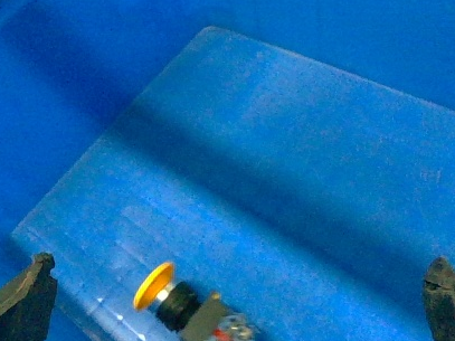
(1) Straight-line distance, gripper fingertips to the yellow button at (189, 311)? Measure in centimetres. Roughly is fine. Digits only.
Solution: 20
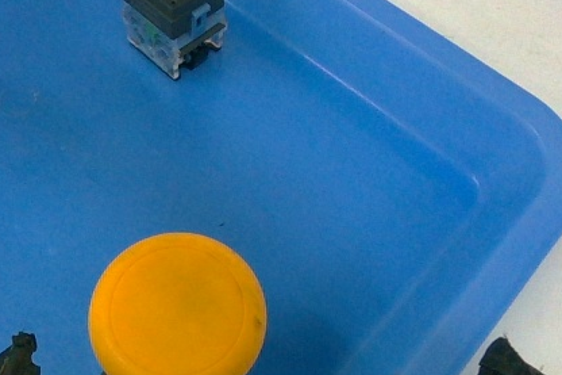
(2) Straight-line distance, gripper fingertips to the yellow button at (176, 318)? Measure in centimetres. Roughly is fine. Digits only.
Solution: 2
